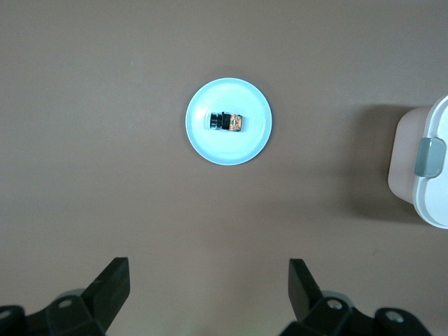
Find the true width of the light blue plate at (x=231, y=150). Reply in plain English. Answer: It measures about 18.5 centimeters.
The light blue plate at (x=231, y=150) vs the white box at (x=430, y=189), which is nearer the lens? Reply in plain English. Answer: The white box is closer.
Along the viewing direction, how far away is the orange switch at (x=227, y=121)? Reply in plain English. Answer: 56.5 centimeters or so.
